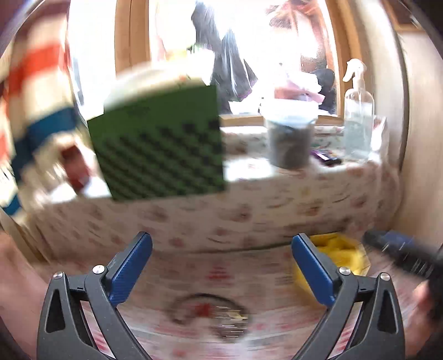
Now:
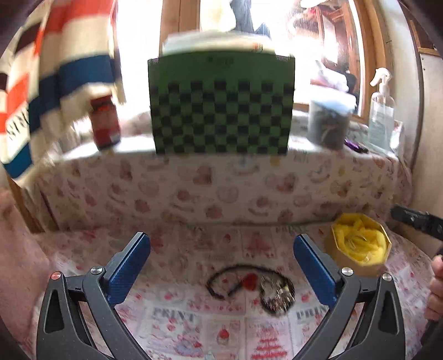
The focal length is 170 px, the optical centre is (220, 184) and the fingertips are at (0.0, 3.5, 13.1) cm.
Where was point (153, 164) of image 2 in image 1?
[115, 207]
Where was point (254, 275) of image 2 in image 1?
[209, 305]
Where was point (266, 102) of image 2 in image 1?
[192, 144]
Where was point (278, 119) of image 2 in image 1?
[208, 159]
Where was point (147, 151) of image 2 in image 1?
[108, 196]
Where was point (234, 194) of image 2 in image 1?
[191, 227]
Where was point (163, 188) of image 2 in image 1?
[129, 225]
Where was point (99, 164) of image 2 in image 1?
[75, 206]
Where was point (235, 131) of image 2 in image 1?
[169, 176]
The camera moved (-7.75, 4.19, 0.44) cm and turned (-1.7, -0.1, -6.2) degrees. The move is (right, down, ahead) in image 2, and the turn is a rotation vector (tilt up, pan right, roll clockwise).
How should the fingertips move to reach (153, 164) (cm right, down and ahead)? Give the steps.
Match in image 1: (115, 207)
Lens distortion: too large to triangulate
Estimated depth ≈ 24.3 cm
Right of the camera ≈ -10.2 cm
Down from the camera ≈ -3.2 cm
From the fingertips = (right, down, depth) − fingertips = (-10.2, -3.2, 24.3) − (0.0, 3.5, 13.1) = (-10.2, -6.7, 11.2) cm
Would the fingertips close on that exact spot? no
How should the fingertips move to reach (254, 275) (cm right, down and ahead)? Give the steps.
Match in image 1: (209, 305)
Lens distortion: too large to triangulate
Estimated depth ≈ 20.7 cm
Right of the camera ≈ 4.7 cm
Down from the camera ≈ 12.4 cm
From the fingertips = (right, down, depth) − fingertips = (4.7, 12.4, 20.7) − (0.0, 3.5, 13.1) = (4.7, 8.9, 7.6) cm
Would the fingertips close on that exact spot? no
